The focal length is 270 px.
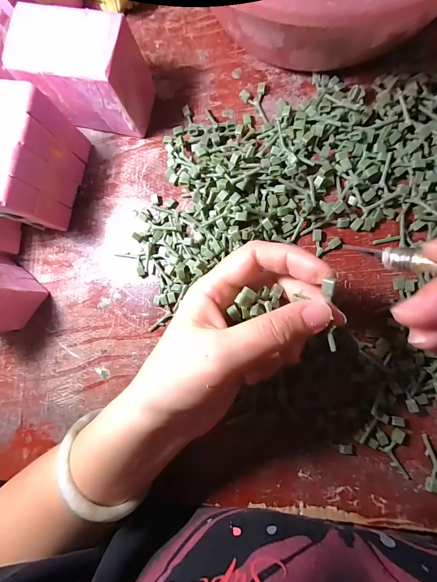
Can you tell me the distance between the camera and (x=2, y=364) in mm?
254

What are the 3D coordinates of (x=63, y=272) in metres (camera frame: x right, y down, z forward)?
(-0.145, -0.017, 0.251)

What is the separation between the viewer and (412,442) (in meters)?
0.201

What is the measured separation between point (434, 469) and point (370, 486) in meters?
0.047

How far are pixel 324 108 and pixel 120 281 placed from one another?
0.724ft

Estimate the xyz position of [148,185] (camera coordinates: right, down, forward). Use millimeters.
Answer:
(-64, -96, 243)

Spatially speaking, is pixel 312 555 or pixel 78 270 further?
pixel 78 270

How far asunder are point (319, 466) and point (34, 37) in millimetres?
377

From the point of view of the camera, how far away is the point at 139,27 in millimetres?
254

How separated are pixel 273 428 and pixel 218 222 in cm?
16.7

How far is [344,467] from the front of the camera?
0.206 meters

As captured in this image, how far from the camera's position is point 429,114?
19.9 centimetres

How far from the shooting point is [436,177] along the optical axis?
20.1 cm

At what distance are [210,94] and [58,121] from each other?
5.12 inches

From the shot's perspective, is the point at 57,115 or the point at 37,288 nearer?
the point at 57,115

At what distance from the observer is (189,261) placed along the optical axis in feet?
0.737

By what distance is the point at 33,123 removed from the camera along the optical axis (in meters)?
0.189

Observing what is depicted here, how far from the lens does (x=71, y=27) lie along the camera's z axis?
184 millimetres

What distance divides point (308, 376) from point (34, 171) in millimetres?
256

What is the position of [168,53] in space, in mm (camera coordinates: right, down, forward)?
(-47, -223, 249)

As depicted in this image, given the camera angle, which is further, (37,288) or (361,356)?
(37,288)
